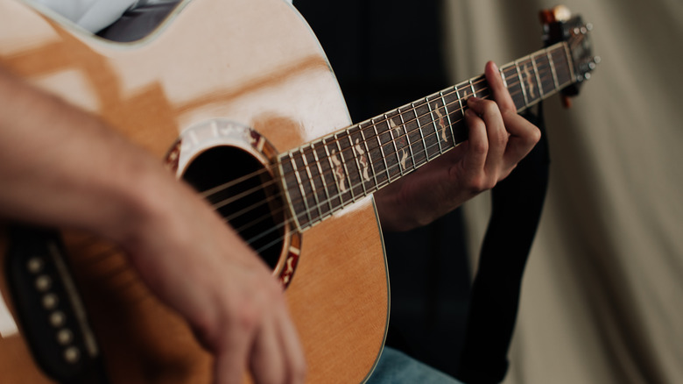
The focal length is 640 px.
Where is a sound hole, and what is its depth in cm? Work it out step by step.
Position in the image: (242, 197)
Opposite edges: (207, 150), (282, 253)
Size in pixels = √((282 - 207)² + (253 - 150)²) = 127 px
Real size ≈ 9.9 cm
Distance = focal length · real size / size in pixels = 640 · 9.9 / 127 = 49.9 cm
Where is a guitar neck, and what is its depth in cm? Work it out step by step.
Position in the image: (404, 137)
Opposite edges: (286, 195), (570, 55)
Size in pixels = √((570 - 286)² + (195 - 55)²) = 317 px
Real size ≈ 27.7 cm
Distance = focal length · real size / size in pixels = 640 · 27.7 / 317 = 55.9 cm
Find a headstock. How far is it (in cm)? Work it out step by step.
Position in the image: (574, 44)
Opposite edges: (558, 6), (583, 81)
Size in pixels = √((583 - 558)² + (81 - 6)²) = 79 px
Real size ≈ 9.8 cm
Distance = focal length · real size / size in pixels = 640 · 9.8 / 79 = 79.4 cm
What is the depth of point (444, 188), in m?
0.701
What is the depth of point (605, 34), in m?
1.023
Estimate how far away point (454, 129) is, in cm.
62.5
